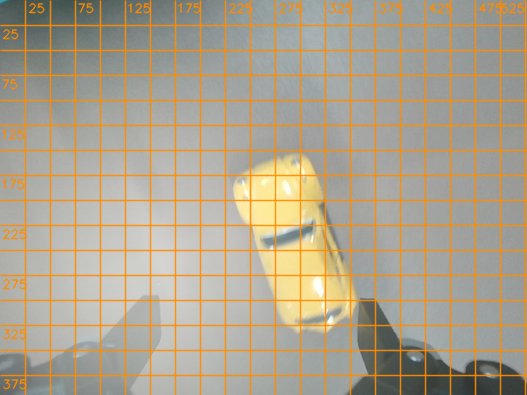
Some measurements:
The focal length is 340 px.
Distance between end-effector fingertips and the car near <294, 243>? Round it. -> 4 cm.
